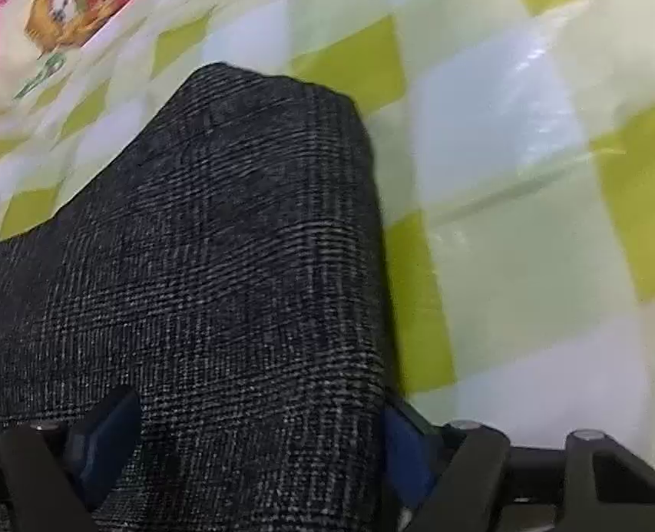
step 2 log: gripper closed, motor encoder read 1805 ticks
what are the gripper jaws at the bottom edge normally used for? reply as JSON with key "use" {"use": "grasping and holding objects"}
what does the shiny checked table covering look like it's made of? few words Thin plastic or vinyl
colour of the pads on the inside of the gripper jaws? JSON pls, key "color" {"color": "dark blue"}
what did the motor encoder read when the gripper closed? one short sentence The encoder read 1805 ticks.
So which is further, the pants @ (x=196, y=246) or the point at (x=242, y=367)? the pants @ (x=196, y=246)
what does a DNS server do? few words Translates domain names to IP addresses
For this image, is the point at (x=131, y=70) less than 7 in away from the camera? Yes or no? no
